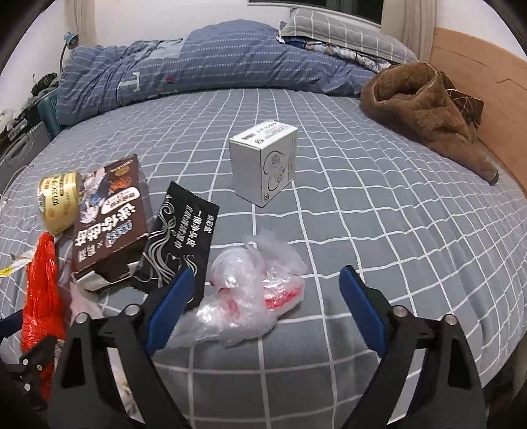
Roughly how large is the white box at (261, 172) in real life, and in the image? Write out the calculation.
Real size: about 9.3 cm
Endpoints: (259, 207), (264, 122)
Apparent size = sqrt((264 - 259)^2 + (207 - 122)^2) = 85 px
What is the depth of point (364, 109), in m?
0.495
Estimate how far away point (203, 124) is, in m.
0.400
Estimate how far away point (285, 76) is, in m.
0.606
